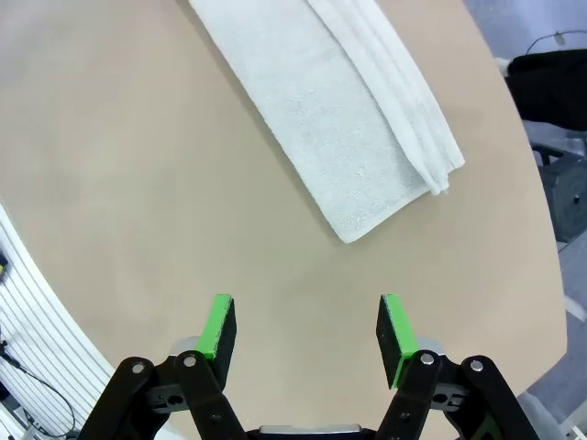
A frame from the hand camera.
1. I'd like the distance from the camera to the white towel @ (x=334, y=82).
11.9 inches.
